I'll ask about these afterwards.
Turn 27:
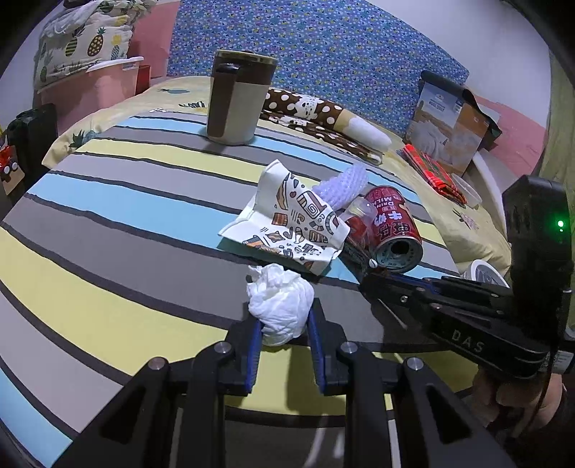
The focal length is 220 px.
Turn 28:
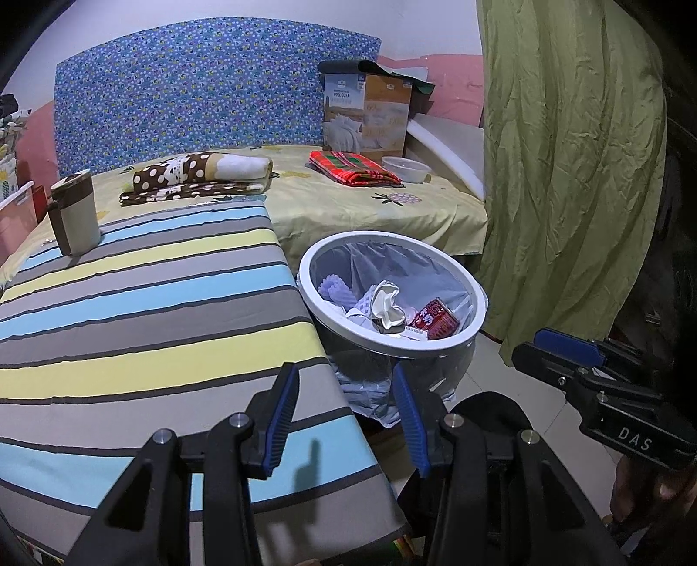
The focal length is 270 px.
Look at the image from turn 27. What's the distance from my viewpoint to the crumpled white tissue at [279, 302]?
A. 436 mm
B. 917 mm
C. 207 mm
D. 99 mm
D. 99 mm
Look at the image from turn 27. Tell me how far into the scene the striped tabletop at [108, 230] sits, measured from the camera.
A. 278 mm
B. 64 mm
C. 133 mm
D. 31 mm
C. 133 mm
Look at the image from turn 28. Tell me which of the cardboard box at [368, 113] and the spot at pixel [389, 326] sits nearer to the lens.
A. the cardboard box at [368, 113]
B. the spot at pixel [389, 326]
B. the spot at pixel [389, 326]
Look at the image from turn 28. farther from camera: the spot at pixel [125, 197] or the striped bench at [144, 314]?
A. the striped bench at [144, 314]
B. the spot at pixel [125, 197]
B. the spot at pixel [125, 197]
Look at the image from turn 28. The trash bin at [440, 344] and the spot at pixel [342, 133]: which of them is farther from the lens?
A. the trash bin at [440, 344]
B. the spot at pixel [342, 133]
B. the spot at pixel [342, 133]
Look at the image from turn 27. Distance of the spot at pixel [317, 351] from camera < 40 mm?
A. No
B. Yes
A. No
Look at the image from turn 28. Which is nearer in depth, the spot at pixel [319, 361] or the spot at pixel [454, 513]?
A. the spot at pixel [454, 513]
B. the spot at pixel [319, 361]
A. the spot at pixel [454, 513]
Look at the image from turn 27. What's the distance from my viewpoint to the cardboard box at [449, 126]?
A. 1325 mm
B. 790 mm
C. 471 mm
B. 790 mm
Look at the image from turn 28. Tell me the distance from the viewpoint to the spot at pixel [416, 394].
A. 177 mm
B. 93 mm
B. 93 mm
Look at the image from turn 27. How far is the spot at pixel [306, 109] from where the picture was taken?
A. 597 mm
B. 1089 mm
A. 597 mm
